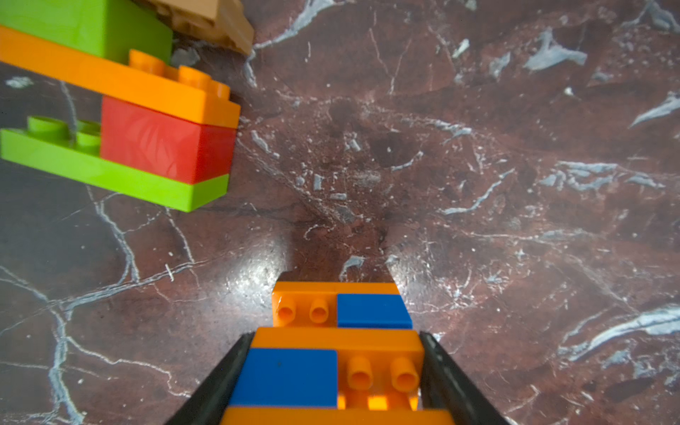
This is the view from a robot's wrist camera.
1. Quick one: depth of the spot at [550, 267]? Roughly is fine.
I'd estimate 0.13 m.
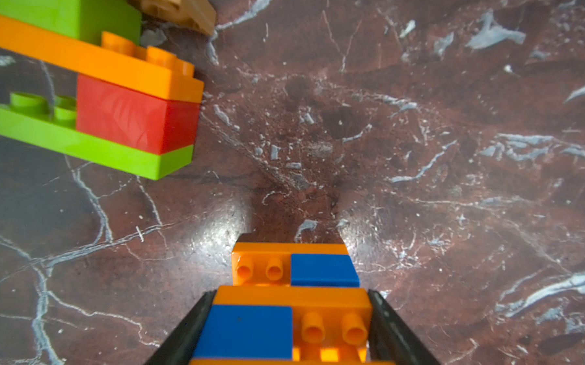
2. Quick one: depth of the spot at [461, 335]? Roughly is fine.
I'd estimate 0.15 m.
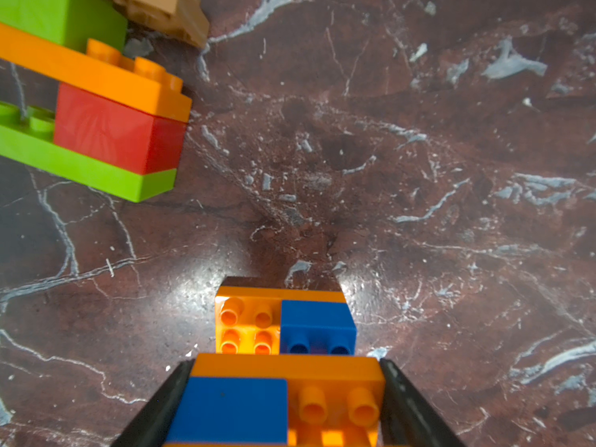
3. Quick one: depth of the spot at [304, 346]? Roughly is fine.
I'd estimate 0.11 m.
